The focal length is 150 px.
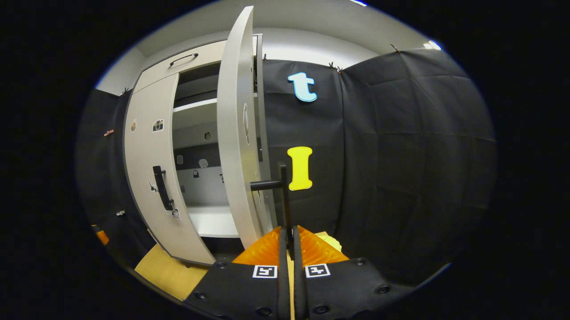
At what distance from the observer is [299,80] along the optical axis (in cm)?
77.6

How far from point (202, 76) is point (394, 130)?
0.891m

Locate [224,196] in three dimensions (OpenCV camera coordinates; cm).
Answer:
(-28.6, 17.5, 60.3)

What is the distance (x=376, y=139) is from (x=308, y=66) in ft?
2.429

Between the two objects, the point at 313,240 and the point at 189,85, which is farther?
the point at 189,85

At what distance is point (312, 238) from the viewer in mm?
103

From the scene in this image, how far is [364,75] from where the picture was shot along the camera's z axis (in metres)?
0.644

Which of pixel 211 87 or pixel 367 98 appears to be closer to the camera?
pixel 211 87

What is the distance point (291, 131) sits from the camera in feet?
2.614

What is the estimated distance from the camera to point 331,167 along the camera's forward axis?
86.3 centimetres

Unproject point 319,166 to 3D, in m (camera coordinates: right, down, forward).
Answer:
(0.202, 0.020, 0.848)

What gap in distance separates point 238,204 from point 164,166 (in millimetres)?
335

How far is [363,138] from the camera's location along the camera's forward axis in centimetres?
74.3

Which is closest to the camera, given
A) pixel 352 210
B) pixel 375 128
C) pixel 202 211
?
pixel 202 211

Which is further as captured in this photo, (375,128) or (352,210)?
(352,210)

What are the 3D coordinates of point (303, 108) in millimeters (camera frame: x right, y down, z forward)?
(106, -379, 798)

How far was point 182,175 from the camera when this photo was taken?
55.6 centimetres

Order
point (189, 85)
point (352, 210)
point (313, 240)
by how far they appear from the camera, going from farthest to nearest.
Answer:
1. point (352, 210)
2. point (189, 85)
3. point (313, 240)

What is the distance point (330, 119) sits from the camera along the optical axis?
0.831 meters

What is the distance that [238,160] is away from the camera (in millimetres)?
89

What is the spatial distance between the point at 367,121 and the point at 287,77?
1.926 ft

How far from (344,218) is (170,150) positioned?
1.063 metres

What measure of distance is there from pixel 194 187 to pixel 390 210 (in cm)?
103.6
